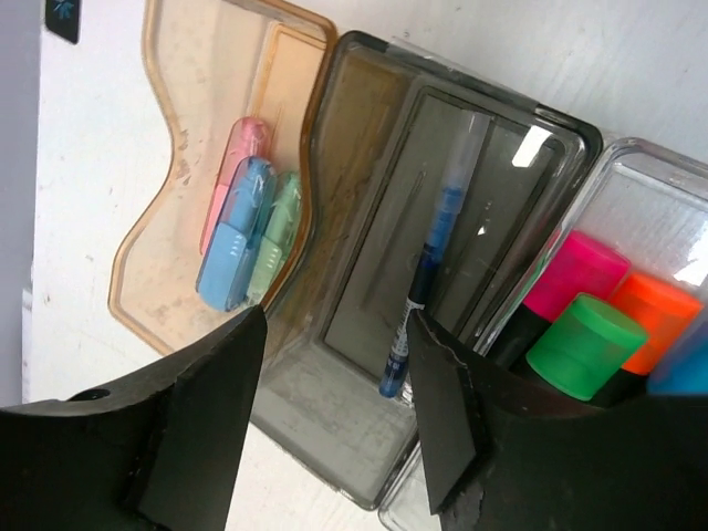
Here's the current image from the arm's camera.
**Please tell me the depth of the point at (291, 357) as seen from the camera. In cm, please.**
22.8cm

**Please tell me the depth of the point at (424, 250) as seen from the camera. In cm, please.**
19.6cm

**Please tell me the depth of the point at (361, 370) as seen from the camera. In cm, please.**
23.7cm

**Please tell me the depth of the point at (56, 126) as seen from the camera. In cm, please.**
30.3cm

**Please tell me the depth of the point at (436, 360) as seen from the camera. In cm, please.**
10.5cm

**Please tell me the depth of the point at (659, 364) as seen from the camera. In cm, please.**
15.2cm

